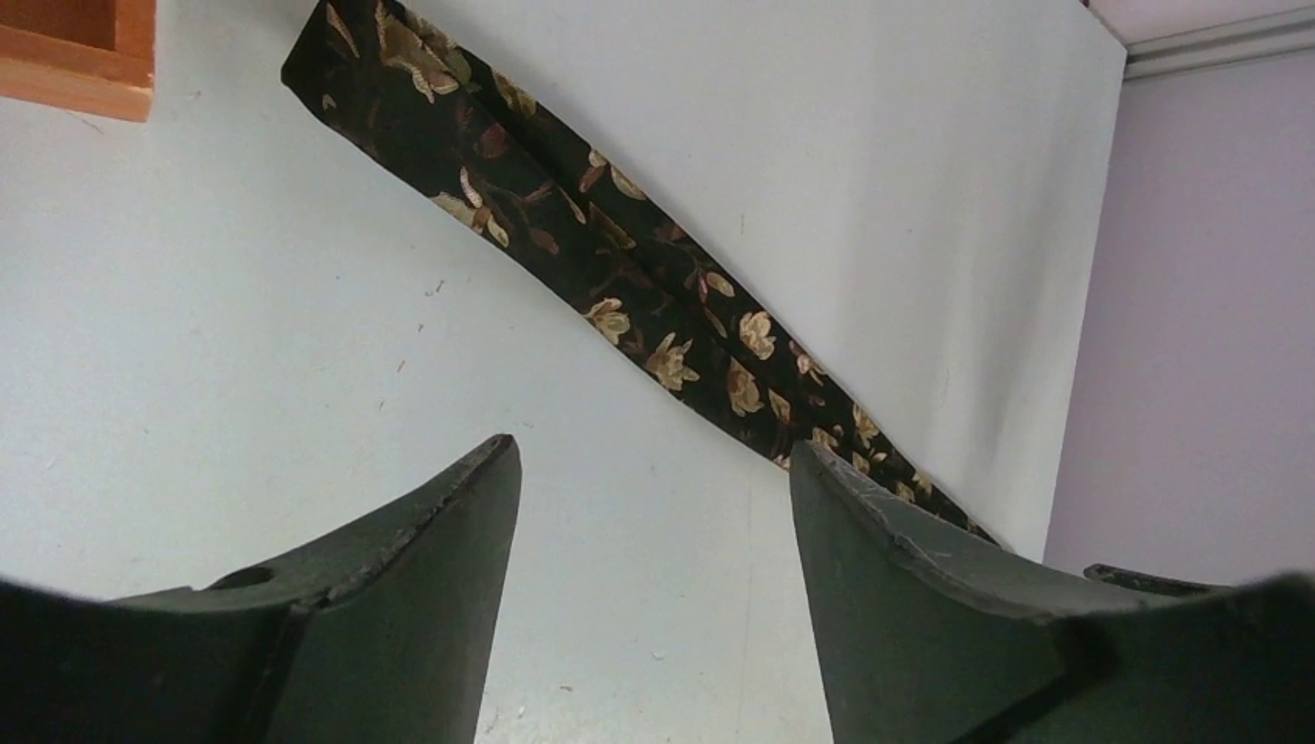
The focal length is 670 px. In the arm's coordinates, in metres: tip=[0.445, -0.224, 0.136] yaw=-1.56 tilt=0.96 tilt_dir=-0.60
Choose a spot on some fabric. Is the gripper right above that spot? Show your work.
Fabric: pixel (445, 123)
Going straight down, the gripper lands at: (438, 383)
Error right in the picture ≈ -0.011 m
Error up in the picture ≈ 0.084 m
Picture right, in the arm's axes = (cos(yaw), sin(yaw)) = (cos(-1.56), sin(-1.56)) = (0.011, -1.000)
Picture up, in the arm's axes = (-sin(yaw), cos(yaw)) = (1.000, 0.011)
Move = error right × picture right + error up × picture up = -0.011 × (0.011, -1.000) + 0.084 × (1.000, 0.011) = (0.084, 0.012) m
Target = tip + move = (0.445, -0.224) + (0.084, 0.012) = (0.529, -0.212) m
Distance to move = √(0.084² + 0.012²) = 0.085 m
Lined up (within 0.02 m)? 0.085 ≥ 0.02, so no
